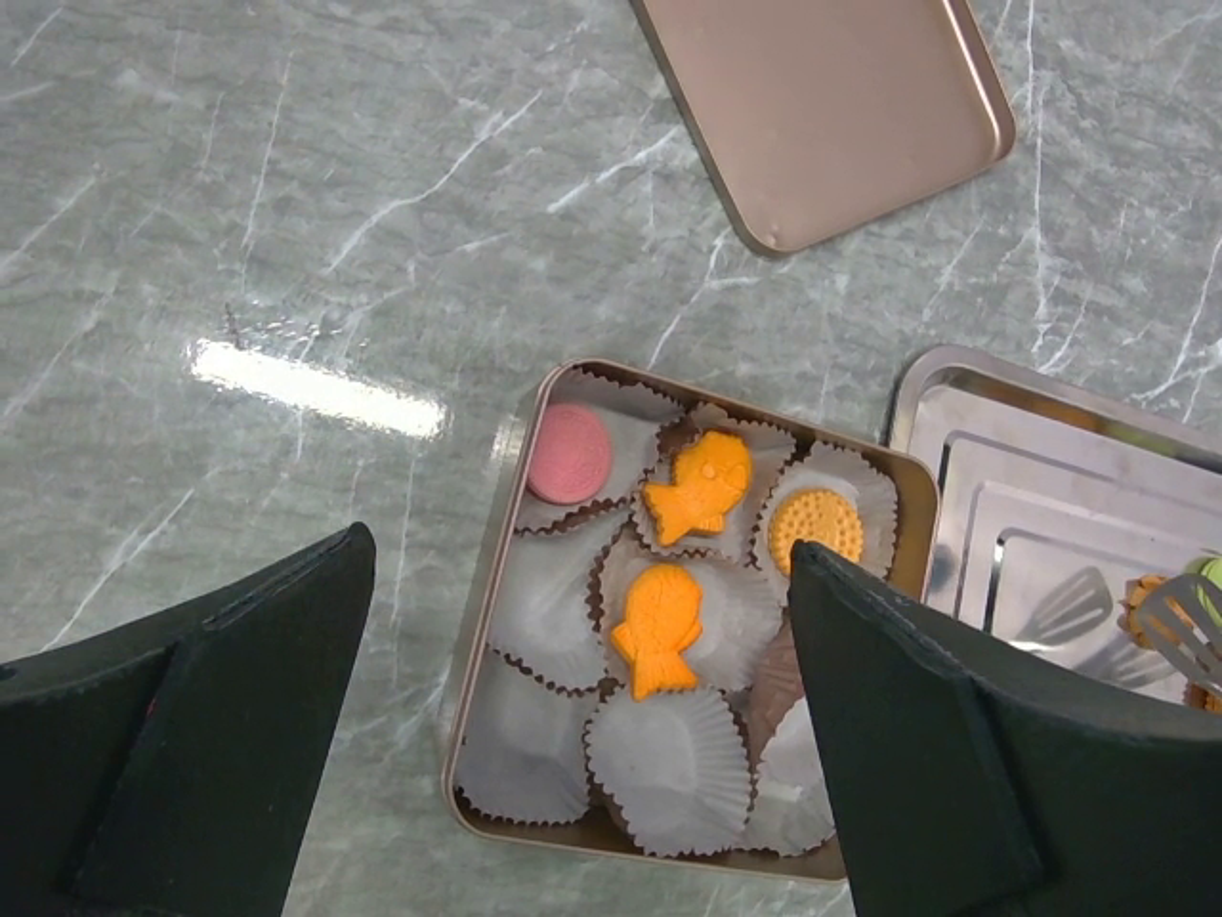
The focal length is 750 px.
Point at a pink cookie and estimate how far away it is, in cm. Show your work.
Position in the image: (569, 463)
Endpoints: (560, 503), (586, 407)
Size in the image = sqrt((586 - 560)^2 + (503 - 407)^2) = 99 px
Actual size: about 4.4 cm
Distance = focal length * actual size / size in the image = 750 * 4.4 / 99 = 33.3 cm
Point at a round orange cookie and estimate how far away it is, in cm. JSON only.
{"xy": [821, 516], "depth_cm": 35.9}
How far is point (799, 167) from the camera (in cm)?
38.2
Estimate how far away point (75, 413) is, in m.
0.289
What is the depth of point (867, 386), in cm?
38.8
